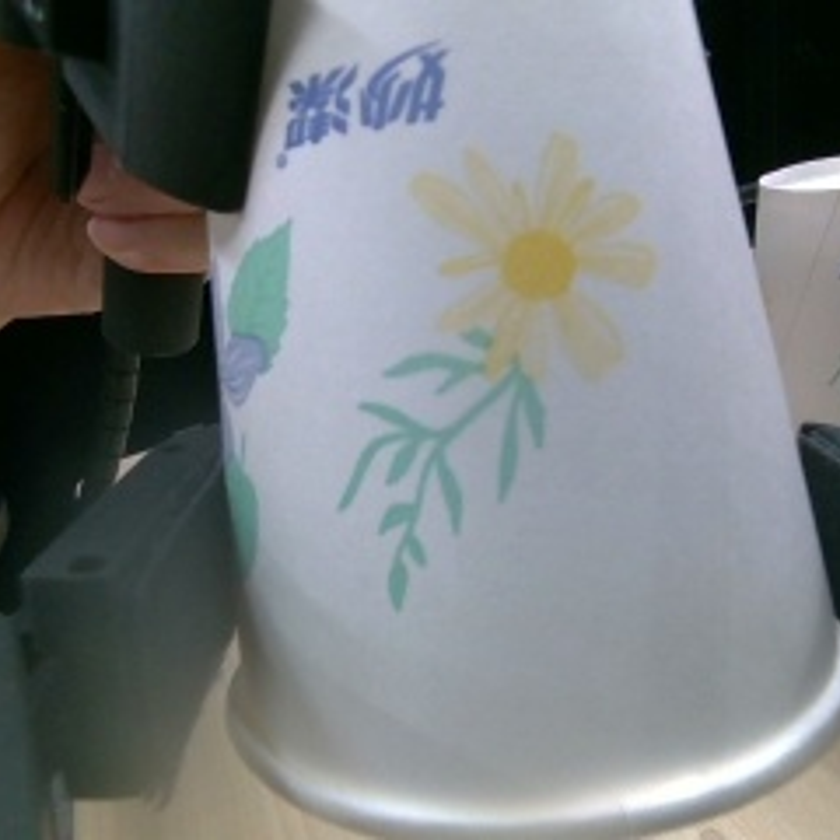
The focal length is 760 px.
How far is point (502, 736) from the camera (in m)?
0.06
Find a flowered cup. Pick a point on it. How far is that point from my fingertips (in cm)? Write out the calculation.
Where the fingertips would meet: pixel (514, 463), depth ~ 11.2 cm
Flowered cup: pixel (544, 645), depth ~ 6.0 cm
Ahead = object depth - fingertip depth = 6.0 - 11.2 = -5.2 cm
Right of the fingertips ~ -0.2 cm
Down from the fingertips ~ 1.1 cm
Distance = sqrt(ahead**2 + right**2 + down**2) = sqrt((-5.2)**2 + (-0.2)**2 + 1.1**2) = 5.3 cm
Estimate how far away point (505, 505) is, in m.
0.06
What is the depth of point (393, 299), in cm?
5.9
